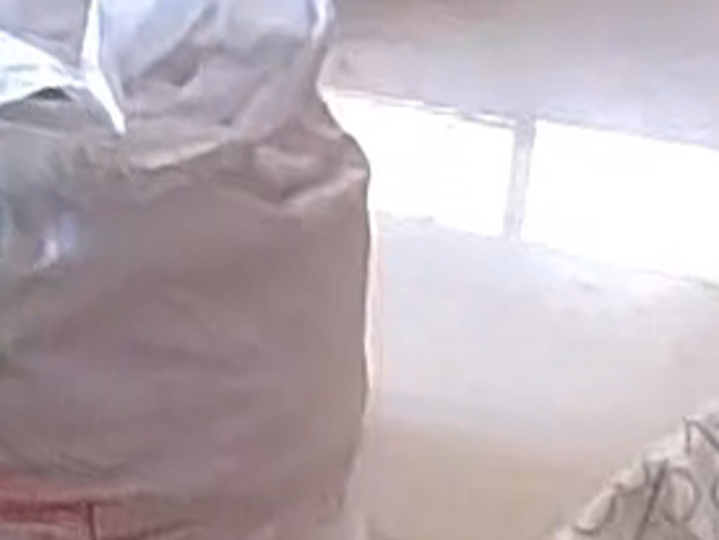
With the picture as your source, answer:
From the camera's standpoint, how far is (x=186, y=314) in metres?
0.868

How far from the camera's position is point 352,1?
2243mm

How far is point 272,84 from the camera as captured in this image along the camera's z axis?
0.874 meters

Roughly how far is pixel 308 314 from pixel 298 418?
2.38 inches

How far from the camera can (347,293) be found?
0.951 m

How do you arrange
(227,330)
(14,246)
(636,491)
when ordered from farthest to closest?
1. (636,491)
2. (227,330)
3. (14,246)

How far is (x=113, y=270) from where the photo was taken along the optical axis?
0.827m

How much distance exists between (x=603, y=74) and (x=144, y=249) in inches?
59.21

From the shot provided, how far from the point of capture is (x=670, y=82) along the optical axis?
238.3 centimetres

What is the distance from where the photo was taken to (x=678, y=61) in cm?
237.0

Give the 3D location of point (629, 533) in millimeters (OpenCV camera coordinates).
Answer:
(144, 142, 996)

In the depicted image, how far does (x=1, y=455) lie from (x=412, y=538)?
1.230 feet

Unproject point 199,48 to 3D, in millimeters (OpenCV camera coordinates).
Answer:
(-76, -104, 861)

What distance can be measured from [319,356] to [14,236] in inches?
8.15

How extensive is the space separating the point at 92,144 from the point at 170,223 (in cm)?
6.4

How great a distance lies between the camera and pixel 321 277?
0.930 metres

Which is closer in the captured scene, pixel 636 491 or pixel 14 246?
pixel 14 246

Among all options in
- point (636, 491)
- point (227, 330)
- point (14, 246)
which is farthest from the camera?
point (636, 491)

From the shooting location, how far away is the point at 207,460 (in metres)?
0.921

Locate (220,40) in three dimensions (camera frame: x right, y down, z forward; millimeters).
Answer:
(-66, -109, 869)

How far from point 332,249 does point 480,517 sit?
323mm

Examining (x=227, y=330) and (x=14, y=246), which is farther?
(x=227, y=330)
